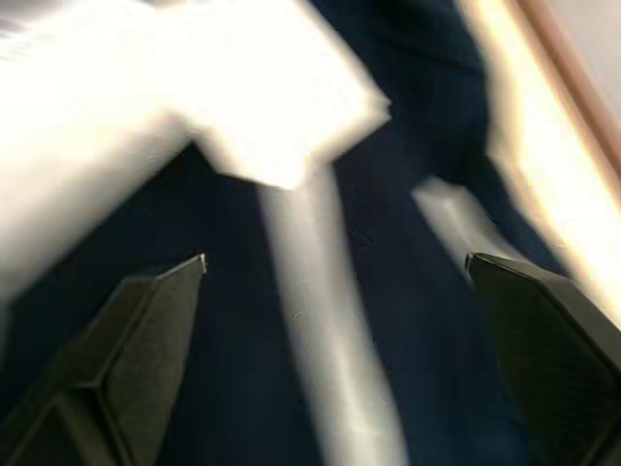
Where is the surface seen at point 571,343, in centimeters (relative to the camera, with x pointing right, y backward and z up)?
(4.5, -6.4, -1.9)

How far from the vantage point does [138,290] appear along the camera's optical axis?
0.070 metres

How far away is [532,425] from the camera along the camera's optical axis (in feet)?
0.240

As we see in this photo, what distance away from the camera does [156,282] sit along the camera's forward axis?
73 mm

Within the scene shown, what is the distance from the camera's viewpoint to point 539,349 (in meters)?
0.072

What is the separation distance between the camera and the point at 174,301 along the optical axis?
0.264 ft

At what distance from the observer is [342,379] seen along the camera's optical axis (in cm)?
15.0

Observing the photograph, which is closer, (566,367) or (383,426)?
(566,367)

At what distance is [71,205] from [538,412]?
0.133 metres

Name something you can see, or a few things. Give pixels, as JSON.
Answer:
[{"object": "tag", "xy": [282, 108]}]

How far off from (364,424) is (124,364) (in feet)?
0.378

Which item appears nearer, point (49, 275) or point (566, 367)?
point (566, 367)

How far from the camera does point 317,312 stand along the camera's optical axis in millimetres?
149

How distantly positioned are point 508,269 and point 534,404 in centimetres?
2.7

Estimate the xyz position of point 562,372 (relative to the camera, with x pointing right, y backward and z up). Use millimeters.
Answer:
(45, -66, -24)

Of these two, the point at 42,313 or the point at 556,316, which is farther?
the point at 42,313

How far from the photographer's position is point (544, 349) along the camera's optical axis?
71 mm
